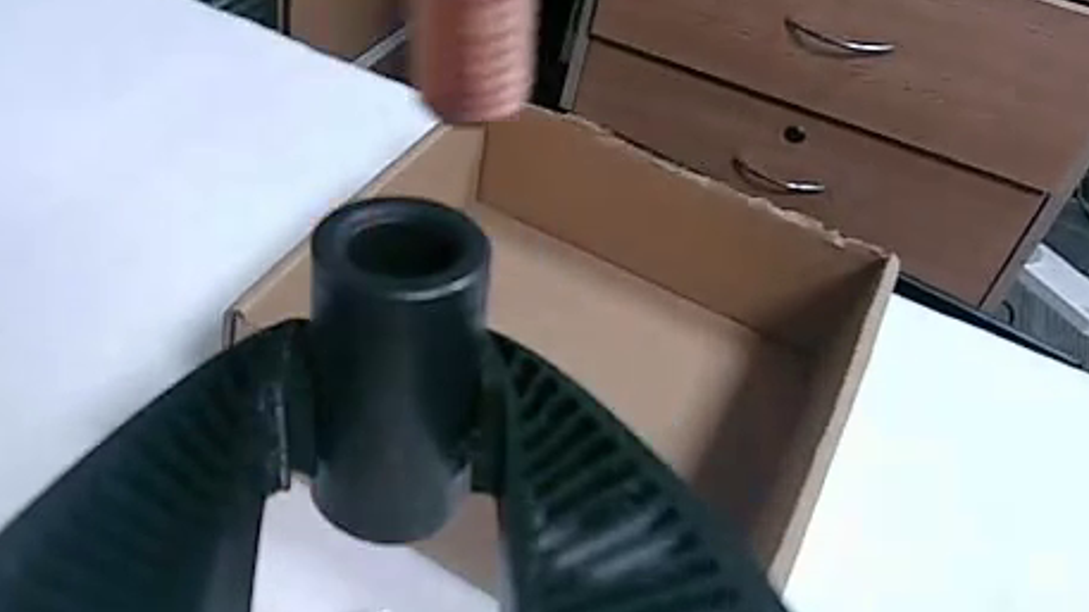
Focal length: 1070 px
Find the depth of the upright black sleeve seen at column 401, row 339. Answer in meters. Roughly 0.115 m
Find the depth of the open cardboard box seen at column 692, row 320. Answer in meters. Roughly 0.384 m
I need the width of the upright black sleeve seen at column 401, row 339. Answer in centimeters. Roughly 1.9 cm
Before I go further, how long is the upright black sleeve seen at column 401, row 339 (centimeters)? Roughly 4.3 cm
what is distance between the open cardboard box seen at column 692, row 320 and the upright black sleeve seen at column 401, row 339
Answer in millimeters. Roughly 288 mm
